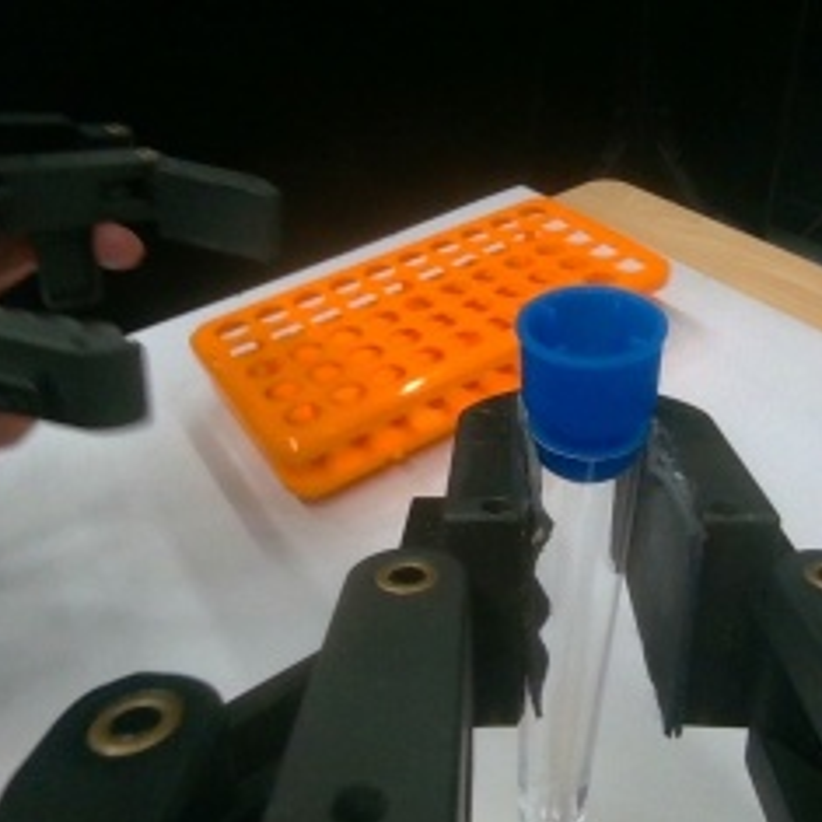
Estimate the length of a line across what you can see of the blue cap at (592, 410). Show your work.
True size ≈ 1.9 cm
Edge pixels: (592, 288), (592, 480)
Apparent size = 480 − 288 = 192 px
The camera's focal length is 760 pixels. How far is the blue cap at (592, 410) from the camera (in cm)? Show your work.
Depth = focal length × true size / apparent size = 760 × 1.9 / 192 = 7.5 cm
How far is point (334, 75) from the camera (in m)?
1.024
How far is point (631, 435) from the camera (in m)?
0.076
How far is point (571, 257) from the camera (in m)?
0.439
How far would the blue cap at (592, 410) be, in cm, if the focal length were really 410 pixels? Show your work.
Depth = focal length × true size / apparent size = 410 × 1.9 / 192 = 4.1 cm
